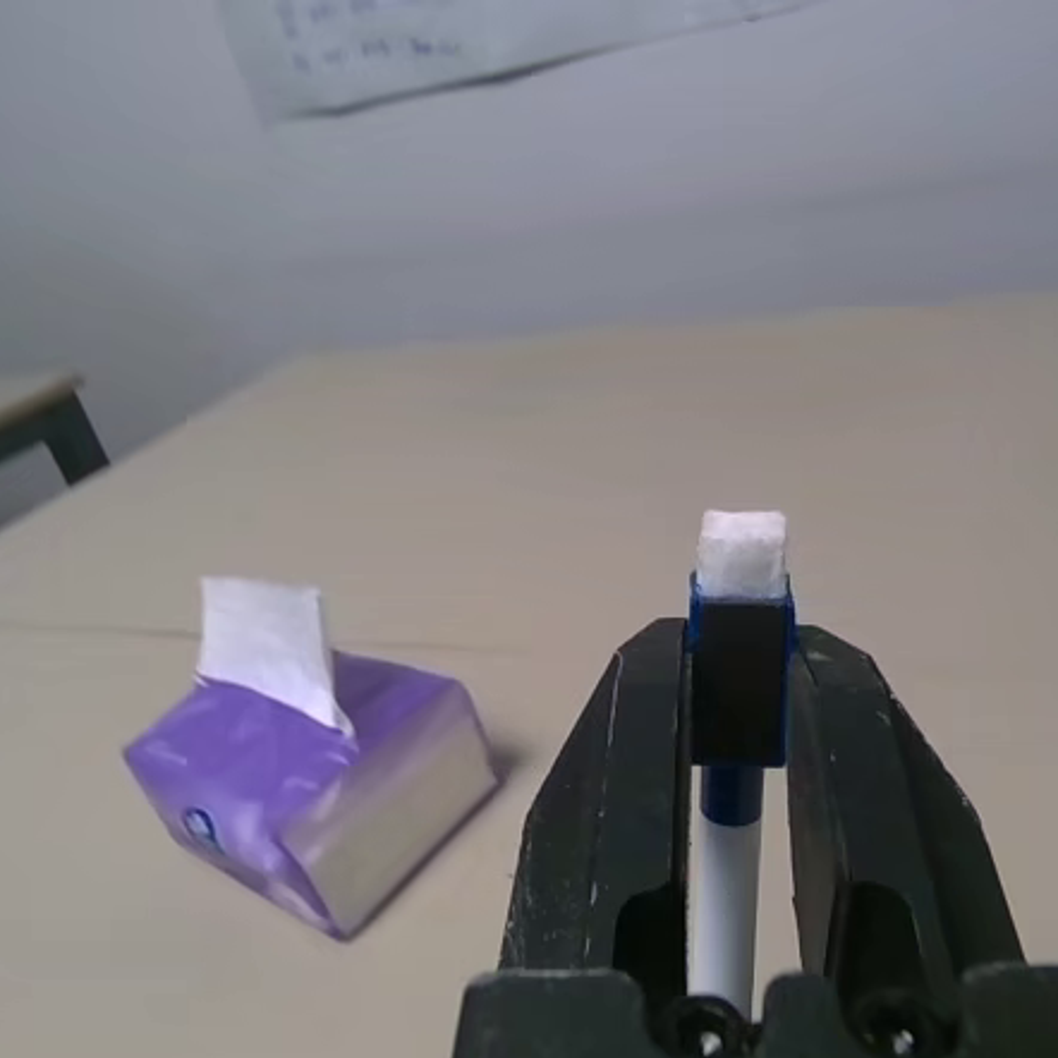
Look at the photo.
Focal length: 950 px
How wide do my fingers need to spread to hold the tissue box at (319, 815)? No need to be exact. 0.11 meters
